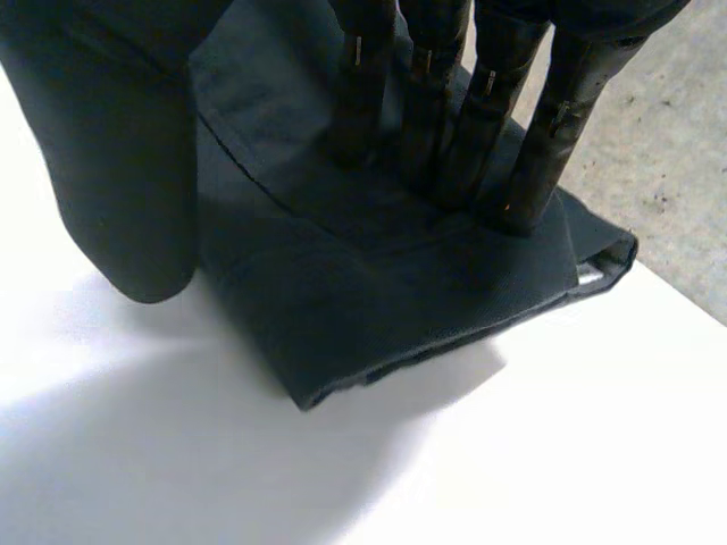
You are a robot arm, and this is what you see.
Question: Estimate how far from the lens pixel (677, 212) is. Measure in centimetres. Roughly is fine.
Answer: 55 centimetres

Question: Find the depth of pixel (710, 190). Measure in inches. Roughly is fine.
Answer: 21 inches

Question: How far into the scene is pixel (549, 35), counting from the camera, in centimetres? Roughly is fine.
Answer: 61 centimetres

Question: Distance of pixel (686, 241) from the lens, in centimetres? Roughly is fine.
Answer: 54 centimetres

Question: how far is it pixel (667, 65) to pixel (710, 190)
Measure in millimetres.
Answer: 159 millimetres

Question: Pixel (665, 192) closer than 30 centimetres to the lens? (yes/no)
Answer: no

